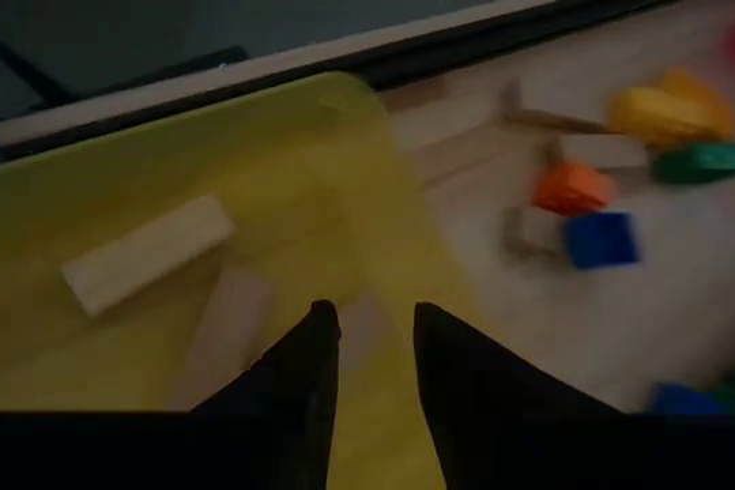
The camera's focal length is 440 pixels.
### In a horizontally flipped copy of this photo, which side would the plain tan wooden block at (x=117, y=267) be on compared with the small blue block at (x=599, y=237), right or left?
right

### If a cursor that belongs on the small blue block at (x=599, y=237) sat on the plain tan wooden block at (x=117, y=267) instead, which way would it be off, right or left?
left

